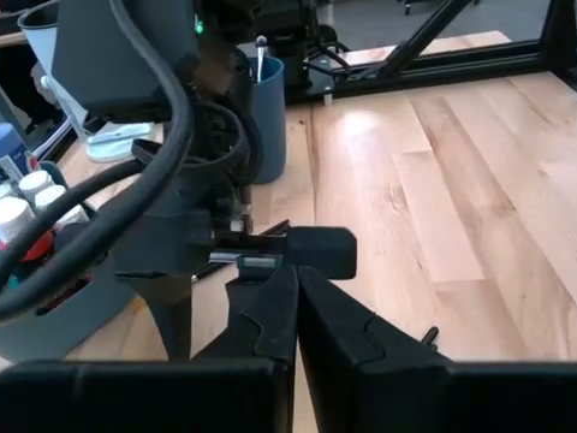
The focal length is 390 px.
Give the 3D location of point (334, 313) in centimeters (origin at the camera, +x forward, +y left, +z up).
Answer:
(7.7, -0.9, -1.9)

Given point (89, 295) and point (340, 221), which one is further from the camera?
point (340, 221)

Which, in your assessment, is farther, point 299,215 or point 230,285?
point 299,215

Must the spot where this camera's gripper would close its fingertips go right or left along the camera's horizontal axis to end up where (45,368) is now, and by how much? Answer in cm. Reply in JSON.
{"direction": "left", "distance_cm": 2.5}

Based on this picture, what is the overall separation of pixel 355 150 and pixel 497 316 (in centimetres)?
25.3

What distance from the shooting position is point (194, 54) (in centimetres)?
15.4

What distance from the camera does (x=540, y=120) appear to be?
1.560ft

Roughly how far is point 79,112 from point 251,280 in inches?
16.75

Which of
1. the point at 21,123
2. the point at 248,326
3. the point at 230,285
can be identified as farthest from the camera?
the point at 21,123

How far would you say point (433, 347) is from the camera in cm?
28.0

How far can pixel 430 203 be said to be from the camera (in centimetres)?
39.3

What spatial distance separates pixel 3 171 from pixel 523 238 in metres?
0.463

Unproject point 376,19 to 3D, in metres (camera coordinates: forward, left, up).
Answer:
(3.486, -0.773, 1.733)

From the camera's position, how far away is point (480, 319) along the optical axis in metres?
0.293

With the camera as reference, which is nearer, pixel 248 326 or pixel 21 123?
pixel 248 326

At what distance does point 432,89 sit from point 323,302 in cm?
56.4

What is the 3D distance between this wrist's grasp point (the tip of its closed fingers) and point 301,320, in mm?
18

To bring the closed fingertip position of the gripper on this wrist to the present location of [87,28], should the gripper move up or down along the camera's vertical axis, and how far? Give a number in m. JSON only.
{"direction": "up", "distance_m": 0.097}

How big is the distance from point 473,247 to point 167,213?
0.276m

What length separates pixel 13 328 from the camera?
0.853ft

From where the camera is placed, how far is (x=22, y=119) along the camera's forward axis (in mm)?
2751

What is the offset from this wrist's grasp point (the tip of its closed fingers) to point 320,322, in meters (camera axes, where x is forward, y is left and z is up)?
(-0.033, -0.004, -0.001)

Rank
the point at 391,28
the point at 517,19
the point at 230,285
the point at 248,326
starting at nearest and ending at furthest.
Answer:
1. the point at 248,326
2. the point at 230,285
3. the point at 517,19
4. the point at 391,28

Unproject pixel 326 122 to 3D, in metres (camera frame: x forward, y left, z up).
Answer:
(0.546, -0.052, 0.131)

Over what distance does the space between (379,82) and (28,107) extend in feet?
9.276

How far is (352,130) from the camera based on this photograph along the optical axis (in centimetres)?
51.9

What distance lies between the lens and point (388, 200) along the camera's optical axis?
406mm
